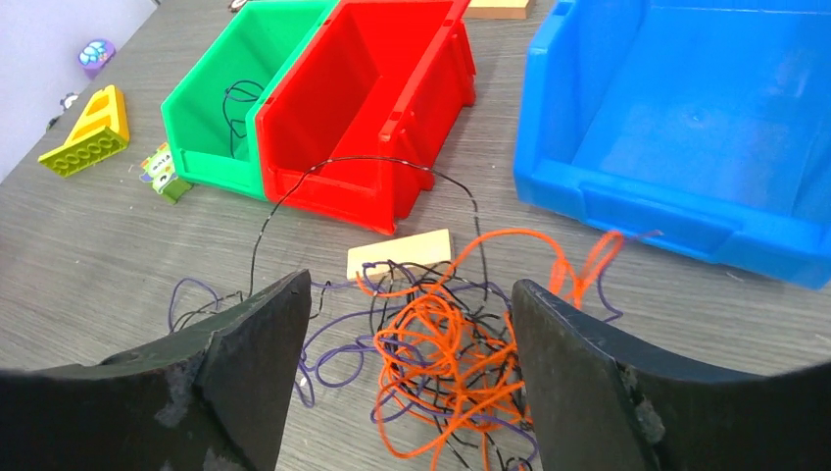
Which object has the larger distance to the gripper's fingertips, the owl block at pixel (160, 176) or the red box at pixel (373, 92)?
the owl block
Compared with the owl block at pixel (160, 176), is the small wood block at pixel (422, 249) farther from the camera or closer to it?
closer
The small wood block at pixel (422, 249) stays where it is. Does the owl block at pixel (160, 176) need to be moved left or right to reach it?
right
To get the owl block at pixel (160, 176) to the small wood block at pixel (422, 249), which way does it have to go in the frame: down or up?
down
